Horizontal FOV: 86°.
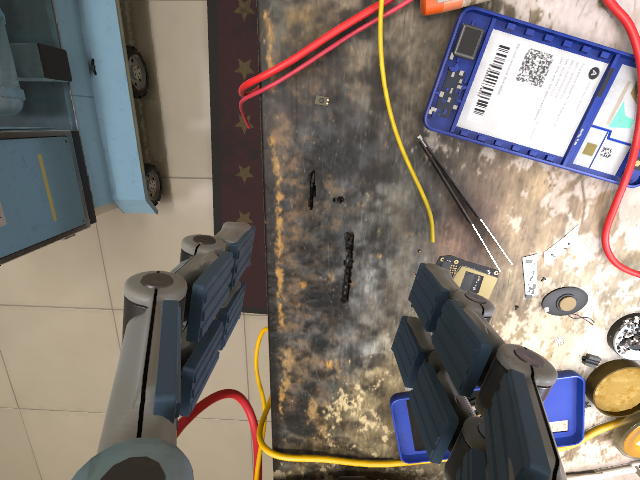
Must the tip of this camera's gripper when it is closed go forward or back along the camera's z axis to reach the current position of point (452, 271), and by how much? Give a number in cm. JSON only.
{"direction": "forward", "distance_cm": 11.5}

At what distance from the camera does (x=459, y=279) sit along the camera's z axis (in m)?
0.260

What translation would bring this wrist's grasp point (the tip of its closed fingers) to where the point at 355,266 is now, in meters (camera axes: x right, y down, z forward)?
(0.024, -0.008, 0.118)

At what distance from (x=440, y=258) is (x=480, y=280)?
36 mm

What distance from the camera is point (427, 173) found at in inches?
9.45

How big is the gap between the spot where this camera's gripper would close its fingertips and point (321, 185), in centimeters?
12.1

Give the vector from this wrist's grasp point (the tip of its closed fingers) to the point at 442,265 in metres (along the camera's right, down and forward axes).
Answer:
(0.089, -0.010, 0.112)

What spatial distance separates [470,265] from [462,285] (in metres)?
0.017

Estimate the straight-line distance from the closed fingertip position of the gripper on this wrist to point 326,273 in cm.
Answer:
12.1

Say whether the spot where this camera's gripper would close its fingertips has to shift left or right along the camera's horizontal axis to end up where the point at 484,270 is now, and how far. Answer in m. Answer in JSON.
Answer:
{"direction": "right", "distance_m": 0.121}

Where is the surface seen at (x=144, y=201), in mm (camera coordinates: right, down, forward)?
(-456, -100, 895)

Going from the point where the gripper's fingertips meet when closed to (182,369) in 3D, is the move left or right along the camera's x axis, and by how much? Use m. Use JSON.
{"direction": "left", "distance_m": 0.048}

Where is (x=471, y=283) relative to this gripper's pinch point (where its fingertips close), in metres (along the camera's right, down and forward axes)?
(0.112, 0.004, 0.116)

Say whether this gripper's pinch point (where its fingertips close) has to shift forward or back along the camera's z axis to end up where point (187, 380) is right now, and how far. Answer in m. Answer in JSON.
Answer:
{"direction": "back", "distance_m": 0.042}

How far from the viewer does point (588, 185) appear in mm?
237

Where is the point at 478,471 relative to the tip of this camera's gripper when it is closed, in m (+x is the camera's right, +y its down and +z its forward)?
(0.039, 0.033, -0.055)

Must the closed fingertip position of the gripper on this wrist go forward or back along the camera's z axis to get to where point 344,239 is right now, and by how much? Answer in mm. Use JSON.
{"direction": "forward", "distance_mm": 112}

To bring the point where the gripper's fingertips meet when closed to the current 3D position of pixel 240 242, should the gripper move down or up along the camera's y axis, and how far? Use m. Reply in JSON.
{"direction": "up", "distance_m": 0.028}

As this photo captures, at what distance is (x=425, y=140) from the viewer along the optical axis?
9.18 inches

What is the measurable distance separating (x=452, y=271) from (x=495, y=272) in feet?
0.104
